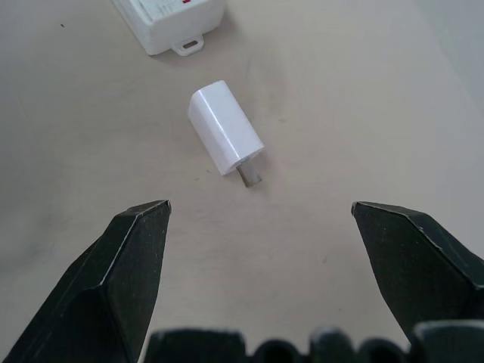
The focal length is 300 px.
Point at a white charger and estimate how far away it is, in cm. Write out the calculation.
Location: (231, 140)
Edge pixels: (201, 89), (256, 183)
Size in pixels = sqrt((256 - 201)^2 + (183 - 89)^2) = 109 px
True size: about 6.3 cm
Depth = focal length * true size / size in pixels = 300 * 6.3 / 109 = 17.3 cm
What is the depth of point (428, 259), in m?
0.066
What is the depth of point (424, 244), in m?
0.067
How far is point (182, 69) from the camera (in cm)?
19.6
